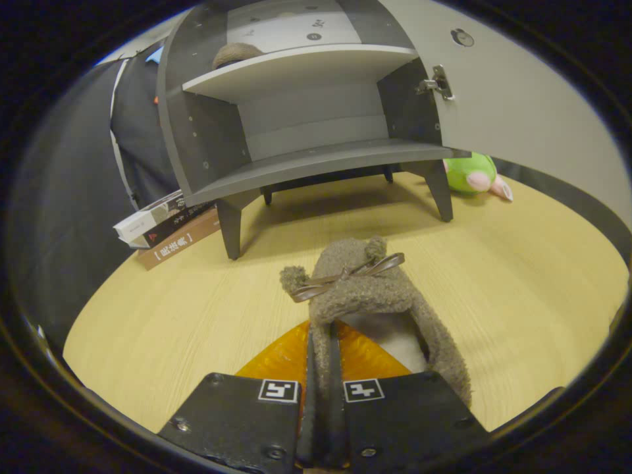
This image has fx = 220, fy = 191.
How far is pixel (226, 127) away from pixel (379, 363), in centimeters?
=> 47.5cm
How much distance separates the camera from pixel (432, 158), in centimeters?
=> 22.3cm
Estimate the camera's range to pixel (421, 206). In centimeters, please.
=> 37.2cm
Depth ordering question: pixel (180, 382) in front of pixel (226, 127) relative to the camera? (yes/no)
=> yes
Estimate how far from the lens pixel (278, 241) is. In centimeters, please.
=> 36.5cm
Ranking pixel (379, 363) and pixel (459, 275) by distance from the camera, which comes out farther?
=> pixel (459, 275)
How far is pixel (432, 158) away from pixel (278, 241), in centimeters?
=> 27.9cm
